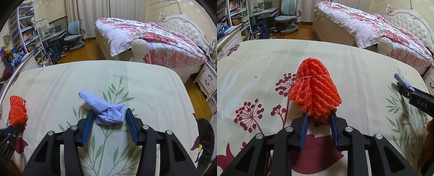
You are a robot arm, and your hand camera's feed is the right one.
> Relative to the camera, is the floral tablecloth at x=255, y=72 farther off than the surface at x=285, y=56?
no
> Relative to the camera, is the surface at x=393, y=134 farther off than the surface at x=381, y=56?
no
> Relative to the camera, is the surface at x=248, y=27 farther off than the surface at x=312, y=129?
yes
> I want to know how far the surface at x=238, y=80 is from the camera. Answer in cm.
14.4
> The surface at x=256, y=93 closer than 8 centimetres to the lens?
no
